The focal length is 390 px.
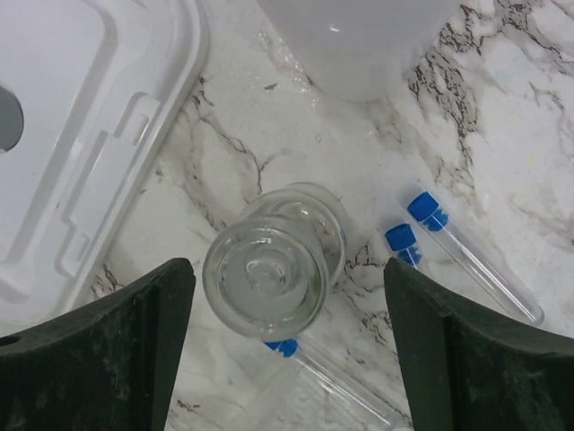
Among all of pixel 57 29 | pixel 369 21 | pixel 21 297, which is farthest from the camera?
pixel 21 297

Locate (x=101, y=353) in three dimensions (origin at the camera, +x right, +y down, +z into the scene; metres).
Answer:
(-0.039, 0.029, 0.083)

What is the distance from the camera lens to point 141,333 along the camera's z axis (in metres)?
0.103

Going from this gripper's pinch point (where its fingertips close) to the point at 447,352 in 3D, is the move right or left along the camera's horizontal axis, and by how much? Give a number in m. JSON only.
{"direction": "right", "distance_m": 0.034}

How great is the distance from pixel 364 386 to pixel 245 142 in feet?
0.477

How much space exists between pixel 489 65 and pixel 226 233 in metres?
0.144

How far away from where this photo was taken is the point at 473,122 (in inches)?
7.02

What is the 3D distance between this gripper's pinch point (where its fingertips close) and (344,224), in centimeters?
5.9

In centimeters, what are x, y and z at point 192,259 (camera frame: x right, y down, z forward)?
(-5.2, 2.4, 21.6)

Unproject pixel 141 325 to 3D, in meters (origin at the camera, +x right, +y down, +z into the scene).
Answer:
(-0.038, 0.029, 0.103)

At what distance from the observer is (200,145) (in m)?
0.205

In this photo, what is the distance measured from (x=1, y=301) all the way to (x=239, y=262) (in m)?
0.189

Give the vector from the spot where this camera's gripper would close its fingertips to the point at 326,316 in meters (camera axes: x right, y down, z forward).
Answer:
(0.021, 0.034, 0.058)

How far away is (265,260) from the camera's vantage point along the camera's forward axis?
114mm

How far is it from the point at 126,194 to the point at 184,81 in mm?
66

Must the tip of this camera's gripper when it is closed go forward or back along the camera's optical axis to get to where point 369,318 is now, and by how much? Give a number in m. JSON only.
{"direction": "forward", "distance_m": 0.054}

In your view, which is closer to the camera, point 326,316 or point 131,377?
point 131,377

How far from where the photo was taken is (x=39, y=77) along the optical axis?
0.653 feet

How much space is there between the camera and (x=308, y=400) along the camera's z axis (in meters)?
0.217

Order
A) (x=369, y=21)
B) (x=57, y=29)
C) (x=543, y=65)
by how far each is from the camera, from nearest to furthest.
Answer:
(x=369, y=21)
(x=543, y=65)
(x=57, y=29)

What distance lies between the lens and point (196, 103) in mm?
201

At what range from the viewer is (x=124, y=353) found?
93 mm

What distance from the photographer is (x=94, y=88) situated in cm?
19.5

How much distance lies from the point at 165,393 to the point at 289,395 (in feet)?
0.380

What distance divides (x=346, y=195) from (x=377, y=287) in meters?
0.050

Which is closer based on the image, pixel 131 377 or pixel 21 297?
pixel 131 377

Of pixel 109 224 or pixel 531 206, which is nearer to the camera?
pixel 531 206
